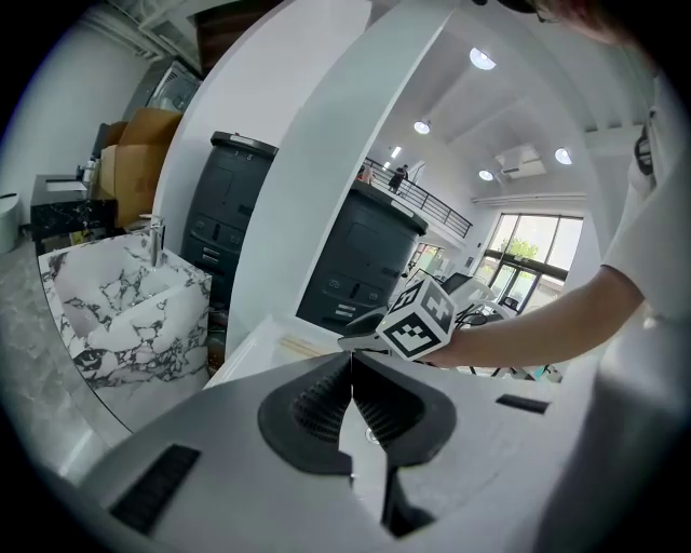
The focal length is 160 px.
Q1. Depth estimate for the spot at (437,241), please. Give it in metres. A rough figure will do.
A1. The depth of the spot at (437,241) is 6.38 m.

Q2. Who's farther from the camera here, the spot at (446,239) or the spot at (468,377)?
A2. Of the spot at (446,239) and the spot at (468,377), the more remote from the camera is the spot at (446,239).

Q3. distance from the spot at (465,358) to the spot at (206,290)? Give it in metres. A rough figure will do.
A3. Going straight from the spot at (465,358) to the spot at (206,290) covers 0.68 m.

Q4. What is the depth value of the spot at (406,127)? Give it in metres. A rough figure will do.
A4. Seen from the camera, the spot at (406,127) lies at a depth of 4.46 m.

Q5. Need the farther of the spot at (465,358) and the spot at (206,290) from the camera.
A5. Between the spot at (206,290) and the spot at (465,358), the one that lies farther from the camera is the spot at (206,290).

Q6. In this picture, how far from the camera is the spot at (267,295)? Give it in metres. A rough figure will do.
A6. The distance from the camera to the spot at (267,295) comes out to 0.47 m.

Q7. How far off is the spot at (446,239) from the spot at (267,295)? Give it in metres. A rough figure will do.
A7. Between the spot at (267,295) and the spot at (446,239), the distance is 7.34 m.

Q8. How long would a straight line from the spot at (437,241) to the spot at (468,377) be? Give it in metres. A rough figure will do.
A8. Straight-line distance, the spot at (437,241) to the spot at (468,377): 7.50 m.

